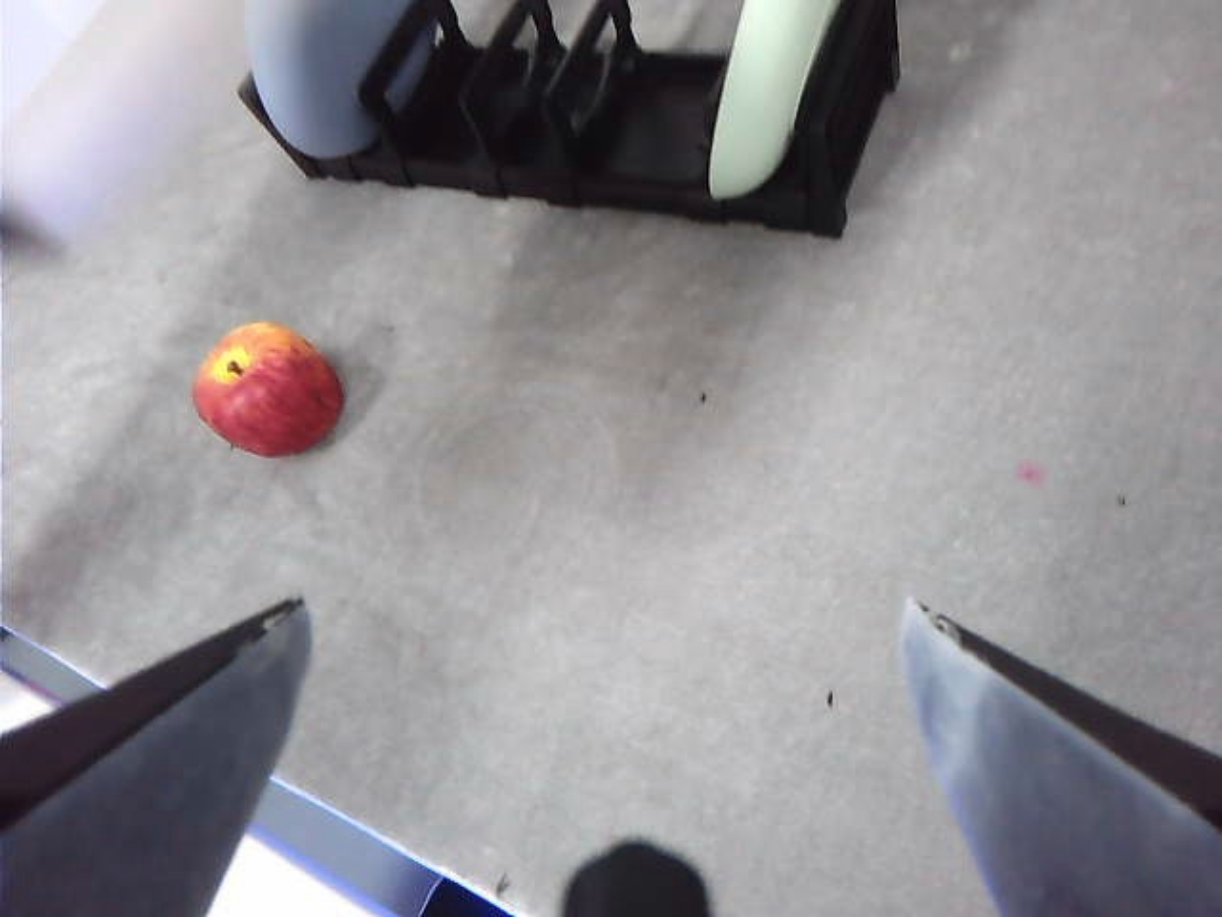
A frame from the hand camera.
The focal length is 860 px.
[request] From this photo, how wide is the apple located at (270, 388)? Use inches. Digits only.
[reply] 3.1
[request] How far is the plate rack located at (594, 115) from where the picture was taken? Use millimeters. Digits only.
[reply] 534
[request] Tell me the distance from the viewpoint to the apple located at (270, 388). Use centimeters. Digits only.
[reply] 46.8
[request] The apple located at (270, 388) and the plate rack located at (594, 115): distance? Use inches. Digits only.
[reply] 10.0
